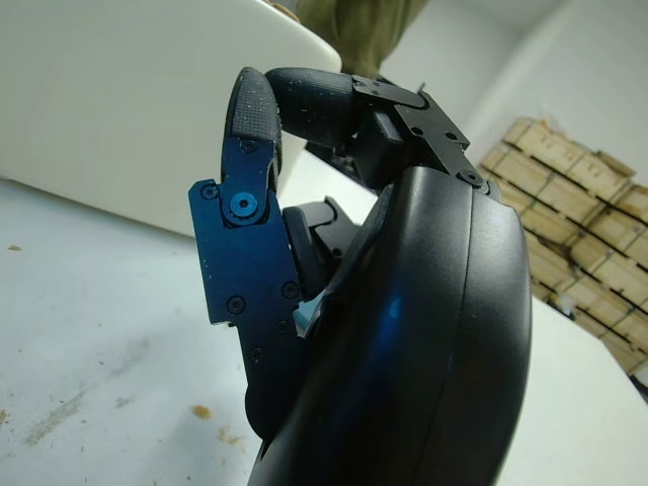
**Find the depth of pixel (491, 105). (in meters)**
2.57 metres

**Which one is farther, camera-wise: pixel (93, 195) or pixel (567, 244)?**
pixel (567, 244)

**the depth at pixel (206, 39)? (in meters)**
0.16 metres

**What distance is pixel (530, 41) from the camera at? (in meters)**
2.40 metres

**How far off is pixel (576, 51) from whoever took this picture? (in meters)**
2.21 metres

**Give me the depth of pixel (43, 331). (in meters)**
0.13 metres

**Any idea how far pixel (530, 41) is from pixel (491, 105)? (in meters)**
0.54 metres

